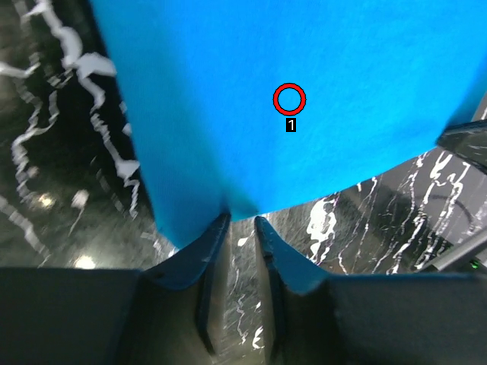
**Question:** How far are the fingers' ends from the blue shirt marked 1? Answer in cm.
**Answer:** That's about 6.4 centimetres.

